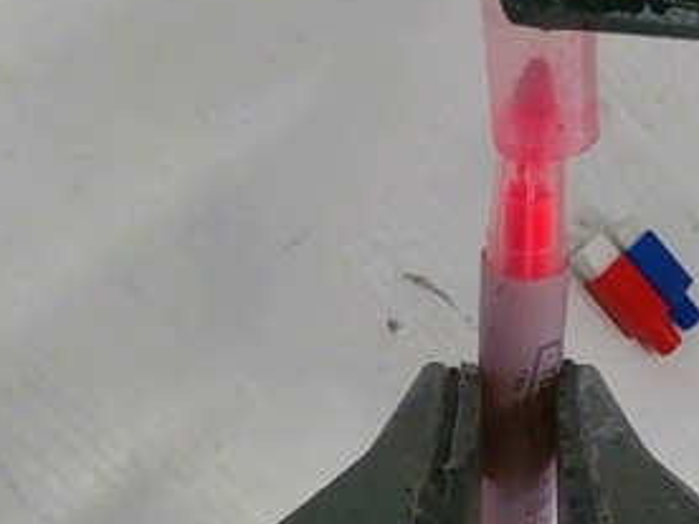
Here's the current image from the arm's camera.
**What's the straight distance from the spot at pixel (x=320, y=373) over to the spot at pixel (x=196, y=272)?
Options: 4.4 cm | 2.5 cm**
4.4 cm

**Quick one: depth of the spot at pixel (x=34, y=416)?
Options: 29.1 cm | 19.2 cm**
29.1 cm

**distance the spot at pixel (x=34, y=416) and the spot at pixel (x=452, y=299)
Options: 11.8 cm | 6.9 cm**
11.8 cm

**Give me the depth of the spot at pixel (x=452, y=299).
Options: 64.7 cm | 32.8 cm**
32.8 cm

